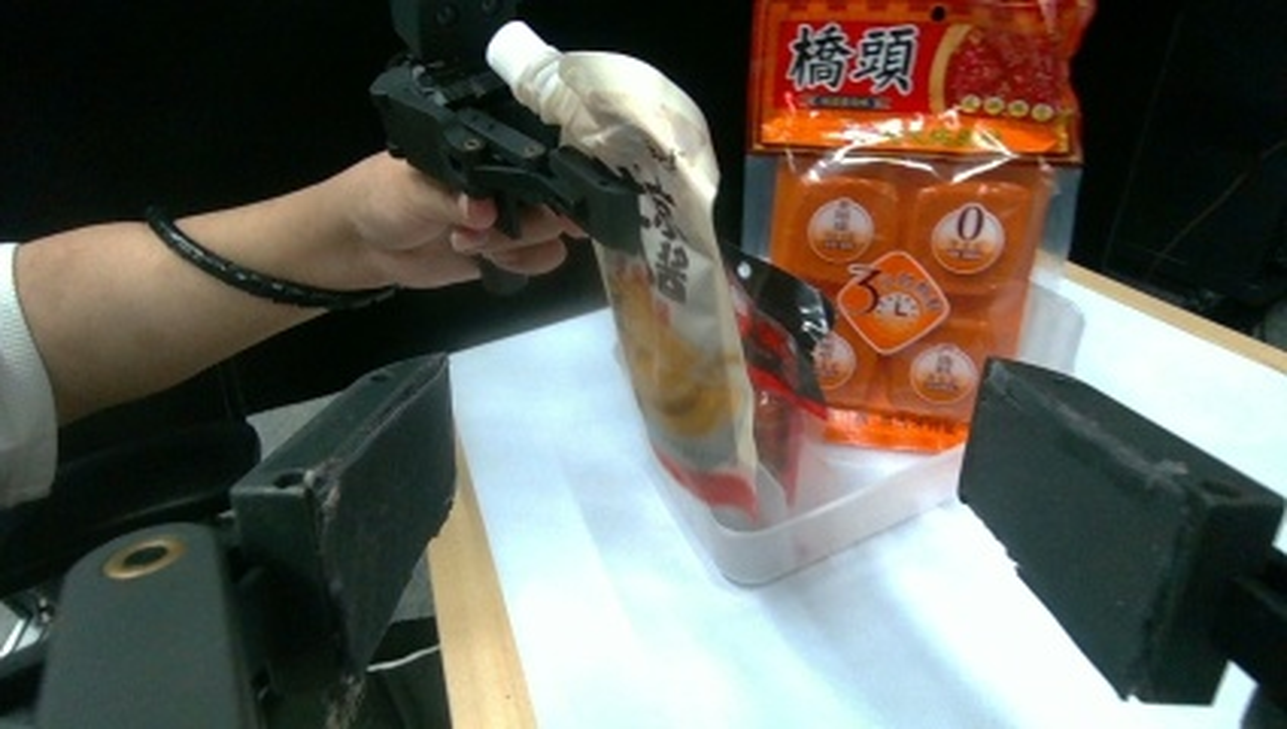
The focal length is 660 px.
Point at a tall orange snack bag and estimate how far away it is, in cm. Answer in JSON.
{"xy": [915, 104], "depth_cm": 35.8}
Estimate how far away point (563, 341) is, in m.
0.57
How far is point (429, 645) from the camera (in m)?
0.42
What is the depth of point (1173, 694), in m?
0.07
